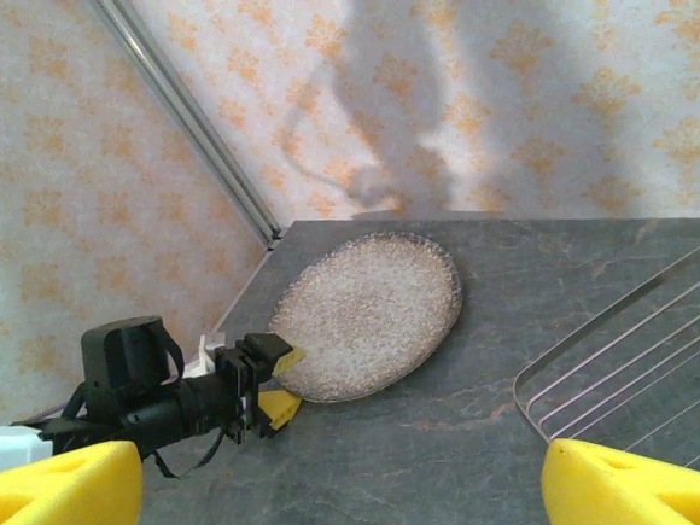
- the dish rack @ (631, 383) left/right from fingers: Right 0.264 meters
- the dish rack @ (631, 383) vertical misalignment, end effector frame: Down 0.192 meters
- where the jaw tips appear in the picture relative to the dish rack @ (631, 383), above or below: Below
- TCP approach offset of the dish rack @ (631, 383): 0.274 meters
